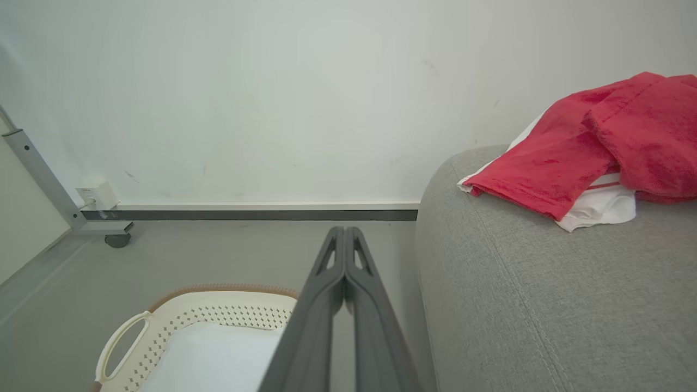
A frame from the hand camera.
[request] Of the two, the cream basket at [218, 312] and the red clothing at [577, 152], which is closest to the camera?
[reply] Pretty sure it's the red clothing.
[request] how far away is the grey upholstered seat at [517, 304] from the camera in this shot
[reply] Close to 22.4 centimeters.
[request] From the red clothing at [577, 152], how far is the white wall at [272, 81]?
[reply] The distance is about 60.0 centimeters.
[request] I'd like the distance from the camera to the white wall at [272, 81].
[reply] Around 61.9 centimeters.
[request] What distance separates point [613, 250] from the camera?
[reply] Roughly 21.6 centimeters from the viewpoint.
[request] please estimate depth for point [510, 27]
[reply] I'd estimate 51.0 centimeters.
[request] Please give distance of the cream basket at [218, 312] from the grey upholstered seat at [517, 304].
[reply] approx 49.1 centimeters
